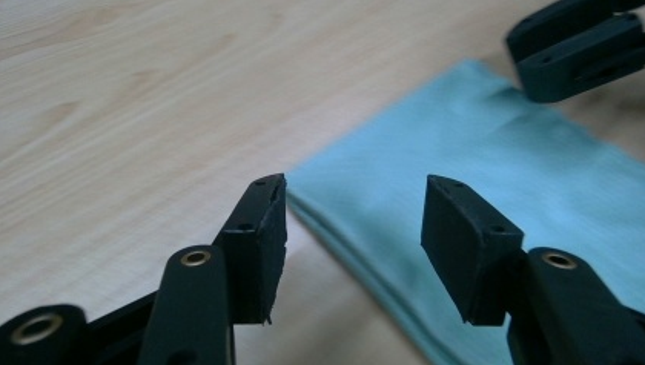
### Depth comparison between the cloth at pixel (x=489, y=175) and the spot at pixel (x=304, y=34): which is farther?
spot at pixel (x=304, y=34)

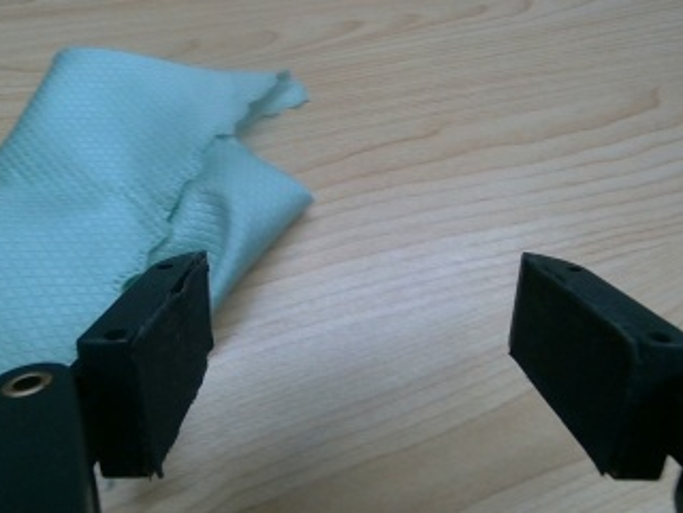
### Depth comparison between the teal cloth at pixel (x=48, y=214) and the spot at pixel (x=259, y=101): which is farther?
spot at pixel (x=259, y=101)

